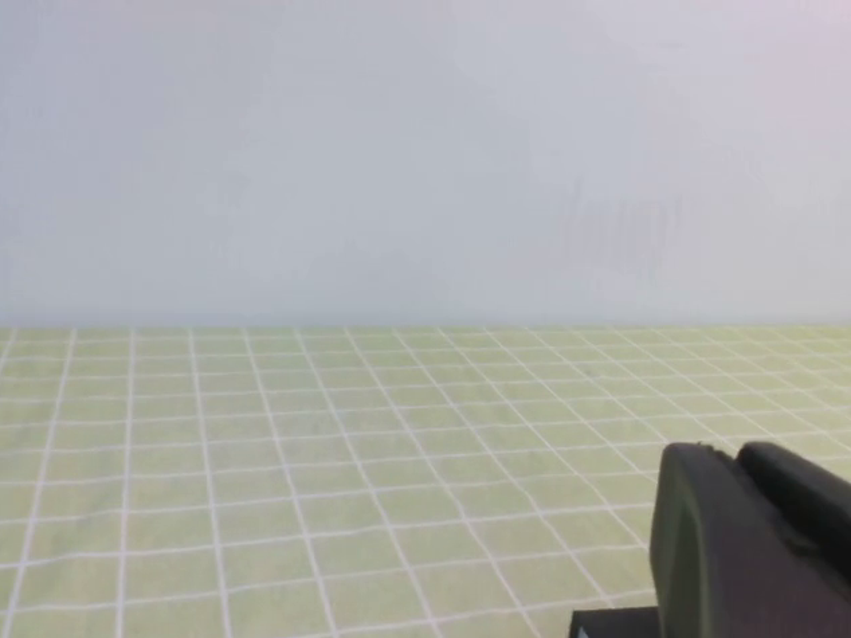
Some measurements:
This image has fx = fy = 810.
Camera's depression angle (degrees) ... 18°
